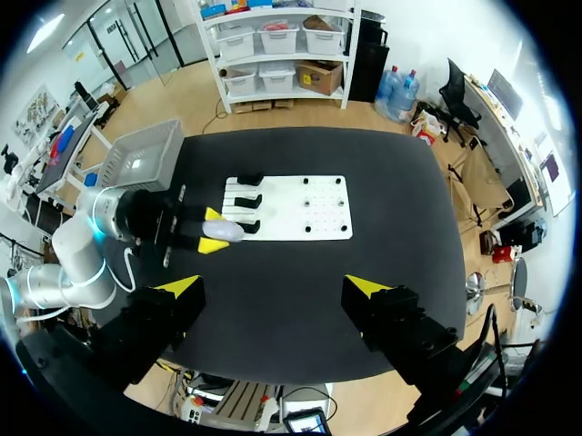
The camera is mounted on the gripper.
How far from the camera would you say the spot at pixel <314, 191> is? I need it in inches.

17.5 in.

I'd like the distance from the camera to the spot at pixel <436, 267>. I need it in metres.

0.351 m.

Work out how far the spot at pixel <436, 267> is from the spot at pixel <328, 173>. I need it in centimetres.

38.2 cm.

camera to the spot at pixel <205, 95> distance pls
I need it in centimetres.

191.3 cm.

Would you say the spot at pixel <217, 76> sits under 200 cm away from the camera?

Yes.

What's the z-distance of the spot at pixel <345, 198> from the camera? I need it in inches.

17.1 in.

